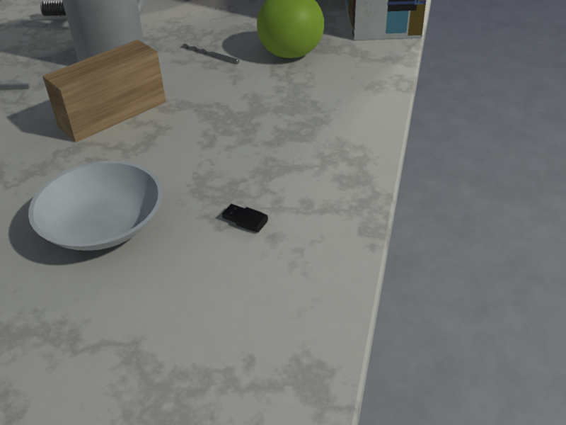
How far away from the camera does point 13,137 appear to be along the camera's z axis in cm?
52.7

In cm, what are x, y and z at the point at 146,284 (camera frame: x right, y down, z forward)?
(-8.5, 4.5, 40.1)

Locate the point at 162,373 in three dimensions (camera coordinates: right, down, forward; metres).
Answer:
(-0.066, 0.088, 0.351)

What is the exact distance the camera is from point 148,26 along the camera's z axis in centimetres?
67.6

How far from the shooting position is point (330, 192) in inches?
18.23

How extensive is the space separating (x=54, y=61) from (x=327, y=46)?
0.266 metres

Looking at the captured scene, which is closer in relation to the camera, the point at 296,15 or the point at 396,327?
the point at 296,15

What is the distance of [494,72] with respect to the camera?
1881mm

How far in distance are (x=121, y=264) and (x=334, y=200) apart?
15.3cm

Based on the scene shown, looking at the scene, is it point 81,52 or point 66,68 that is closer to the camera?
point 66,68

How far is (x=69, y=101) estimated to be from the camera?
497 mm

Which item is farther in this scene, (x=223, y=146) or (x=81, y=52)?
(x=81, y=52)

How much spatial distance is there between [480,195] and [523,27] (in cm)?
90.1

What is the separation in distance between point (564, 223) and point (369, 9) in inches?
37.82

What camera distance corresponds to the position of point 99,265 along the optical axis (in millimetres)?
414

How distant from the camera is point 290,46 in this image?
1.918ft

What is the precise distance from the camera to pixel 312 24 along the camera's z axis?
1.902ft
